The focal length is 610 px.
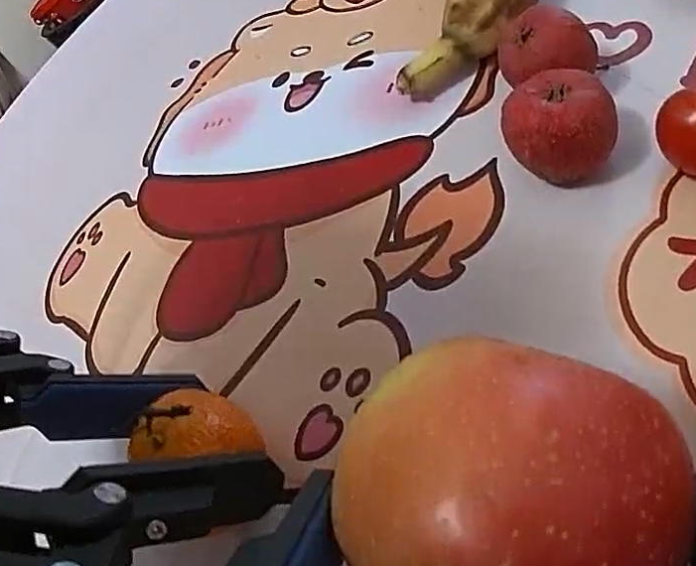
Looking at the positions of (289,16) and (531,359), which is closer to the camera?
(531,359)

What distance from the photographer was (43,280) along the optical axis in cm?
28.7

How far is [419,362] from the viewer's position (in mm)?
105

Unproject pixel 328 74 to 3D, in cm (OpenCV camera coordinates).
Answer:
(-1.2, -9.1, 26.0)

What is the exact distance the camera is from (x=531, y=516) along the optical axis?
0.077 metres

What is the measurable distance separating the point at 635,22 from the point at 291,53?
161mm

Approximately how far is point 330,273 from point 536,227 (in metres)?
0.068

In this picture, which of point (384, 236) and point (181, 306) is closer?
point (384, 236)

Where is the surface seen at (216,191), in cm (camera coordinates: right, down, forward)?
(-5.6, -3.8, 25.0)

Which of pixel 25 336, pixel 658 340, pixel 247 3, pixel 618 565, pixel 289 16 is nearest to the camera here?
pixel 618 565

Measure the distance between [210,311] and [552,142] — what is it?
12.9 cm

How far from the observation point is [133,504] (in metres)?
0.120

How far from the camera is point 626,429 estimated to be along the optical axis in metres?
0.085

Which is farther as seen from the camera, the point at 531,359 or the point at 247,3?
the point at 247,3

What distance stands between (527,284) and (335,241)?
69 mm

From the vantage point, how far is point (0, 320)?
293 millimetres

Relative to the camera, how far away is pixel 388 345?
17.5 cm

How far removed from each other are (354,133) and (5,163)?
1.064 feet

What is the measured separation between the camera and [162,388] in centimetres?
17.2

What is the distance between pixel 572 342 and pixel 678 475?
67 mm

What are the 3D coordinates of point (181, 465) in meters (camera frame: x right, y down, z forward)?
(-0.040, 0.040, 0.132)

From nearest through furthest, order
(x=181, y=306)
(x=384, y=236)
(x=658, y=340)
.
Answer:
(x=658, y=340) → (x=384, y=236) → (x=181, y=306)

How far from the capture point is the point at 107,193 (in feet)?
0.969
